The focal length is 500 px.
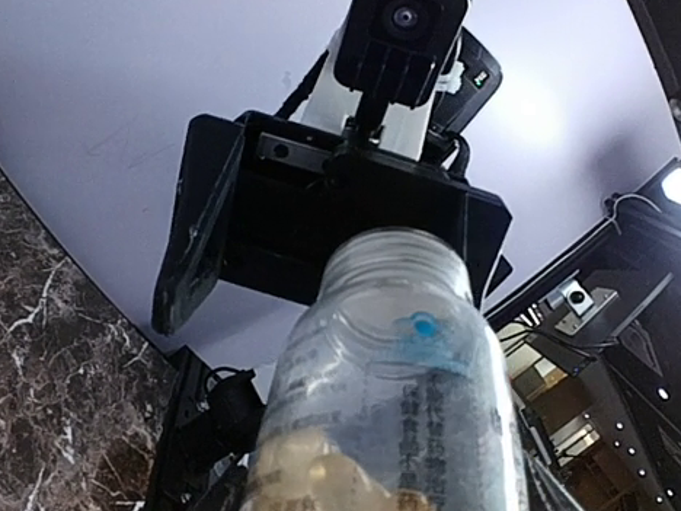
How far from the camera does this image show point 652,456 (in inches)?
196.24

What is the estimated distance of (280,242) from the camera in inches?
7.80

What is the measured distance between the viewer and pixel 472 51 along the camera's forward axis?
0.228m

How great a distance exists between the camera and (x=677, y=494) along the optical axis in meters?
4.760

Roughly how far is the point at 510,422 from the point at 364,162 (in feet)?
0.383

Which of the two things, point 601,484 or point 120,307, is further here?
point 601,484

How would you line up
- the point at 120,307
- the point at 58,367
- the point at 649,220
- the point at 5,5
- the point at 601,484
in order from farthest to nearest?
the point at 601,484 > the point at 120,307 > the point at 649,220 > the point at 5,5 > the point at 58,367

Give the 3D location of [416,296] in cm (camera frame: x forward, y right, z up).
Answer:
(9.9, 1.5, -0.8)

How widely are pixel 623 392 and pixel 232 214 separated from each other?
6347 mm

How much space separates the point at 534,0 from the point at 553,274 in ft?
1.503

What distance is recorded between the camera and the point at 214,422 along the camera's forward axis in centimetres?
55.5

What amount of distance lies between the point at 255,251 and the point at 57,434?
15.20 inches

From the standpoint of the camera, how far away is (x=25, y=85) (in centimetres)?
61.1

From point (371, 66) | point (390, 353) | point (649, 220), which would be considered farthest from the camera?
point (649, 220)

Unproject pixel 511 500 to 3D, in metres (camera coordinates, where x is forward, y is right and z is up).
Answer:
(0.067, 0.025, -0.038)

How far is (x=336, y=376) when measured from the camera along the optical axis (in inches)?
3.29

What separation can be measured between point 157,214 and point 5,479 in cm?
45.6

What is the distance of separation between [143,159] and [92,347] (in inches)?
10.93

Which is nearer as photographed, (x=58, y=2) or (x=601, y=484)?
(x=58, y=2)

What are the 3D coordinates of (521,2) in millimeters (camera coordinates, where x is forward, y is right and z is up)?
(651, 271, 380)

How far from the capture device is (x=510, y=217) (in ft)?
0.588

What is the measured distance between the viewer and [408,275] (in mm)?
108

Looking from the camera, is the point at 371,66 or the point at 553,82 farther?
the point at 553,82
